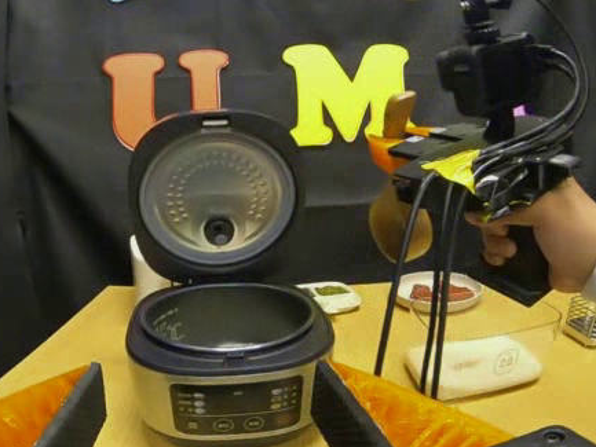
### Find the depth of the surface at (79, 81). (in millimeters)
About 927 mm from the camera.

### How far from the camera would you say the surface at (187, 333) is, in millimeters?
561 mm, roughly.

### What depth does the camera see the surface at (329, 0) at, in millimeters?
Around 997 mm.

### Which one is farther, camera-wise: the surface at (163, 205) or the surface at (299, 348)?
The surface at (163, 205).

### Work out how far the surface at (218, 139) is from the camera's viewpoint. (in millimeters)
Roughly 499 mm.

### How far off is the surface at (231, 413) from whoever took this picture, in millimeters?
About 395 mm.

### If I drew a straight line from the surface at (187, 333) to the surface at (218, 139), how long would it be, in millimeters?
293 mm

